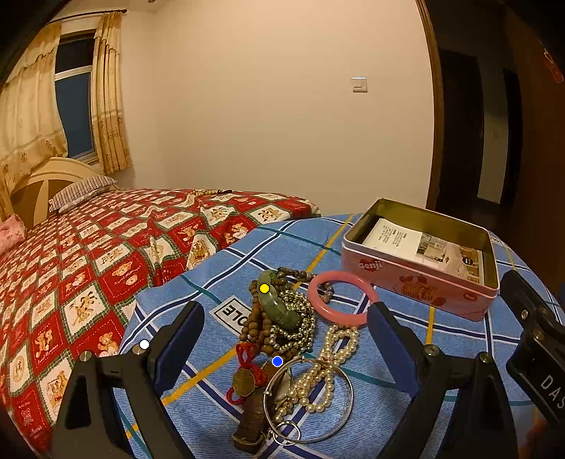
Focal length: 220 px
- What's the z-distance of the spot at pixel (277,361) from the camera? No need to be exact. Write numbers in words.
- One hundred sixty millimetres.
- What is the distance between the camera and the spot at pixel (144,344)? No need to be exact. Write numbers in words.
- Sixty-seven millimetres.
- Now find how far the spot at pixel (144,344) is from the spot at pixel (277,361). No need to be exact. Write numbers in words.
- One hundred twenty millimetres.
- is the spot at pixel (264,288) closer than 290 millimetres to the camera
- Yes.
